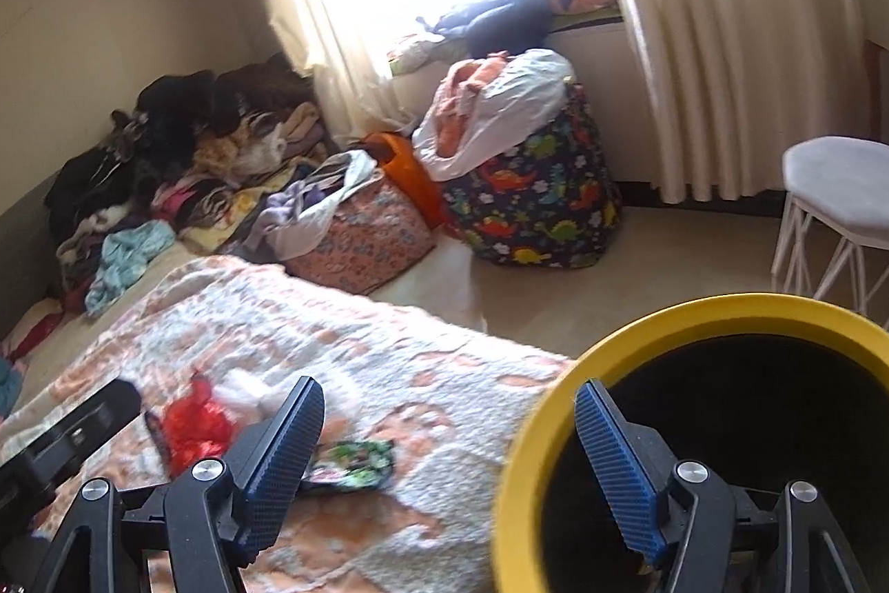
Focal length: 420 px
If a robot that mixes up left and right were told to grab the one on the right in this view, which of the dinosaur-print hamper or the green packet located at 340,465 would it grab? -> the green packet
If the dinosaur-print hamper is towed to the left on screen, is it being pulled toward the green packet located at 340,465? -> yes
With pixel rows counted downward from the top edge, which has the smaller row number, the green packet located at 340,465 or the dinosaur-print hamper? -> the dinosaur-print hamper
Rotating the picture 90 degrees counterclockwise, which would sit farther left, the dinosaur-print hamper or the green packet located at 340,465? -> the dinosaur-print hamper
